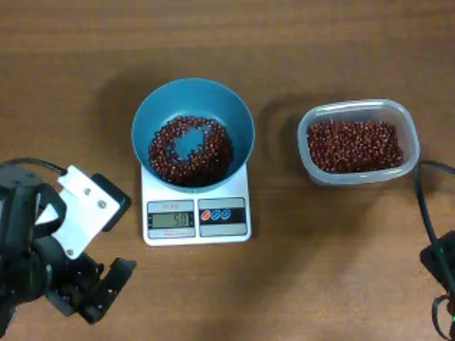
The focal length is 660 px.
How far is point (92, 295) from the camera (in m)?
0.633
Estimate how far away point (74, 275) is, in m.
0.614
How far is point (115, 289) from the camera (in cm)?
62.5
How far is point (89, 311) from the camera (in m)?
0.636
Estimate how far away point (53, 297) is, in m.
0.627
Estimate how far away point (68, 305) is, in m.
0.621
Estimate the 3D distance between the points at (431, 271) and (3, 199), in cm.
46.7
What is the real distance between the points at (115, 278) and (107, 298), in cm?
2.1
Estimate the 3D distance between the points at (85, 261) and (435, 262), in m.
0.375
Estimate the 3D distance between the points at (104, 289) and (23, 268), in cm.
9.7
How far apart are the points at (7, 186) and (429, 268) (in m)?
0.462
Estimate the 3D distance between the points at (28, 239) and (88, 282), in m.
0.093
